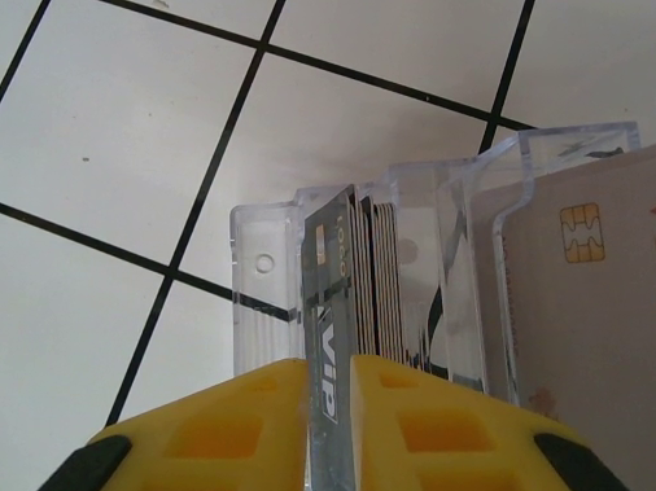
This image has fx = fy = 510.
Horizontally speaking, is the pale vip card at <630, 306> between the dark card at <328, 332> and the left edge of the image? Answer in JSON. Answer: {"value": "no"}
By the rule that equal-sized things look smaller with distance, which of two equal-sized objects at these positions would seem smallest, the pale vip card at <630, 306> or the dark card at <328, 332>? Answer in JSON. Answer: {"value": "the dark card"}
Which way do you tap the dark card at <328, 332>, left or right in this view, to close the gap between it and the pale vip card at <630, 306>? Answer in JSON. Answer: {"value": "right"}
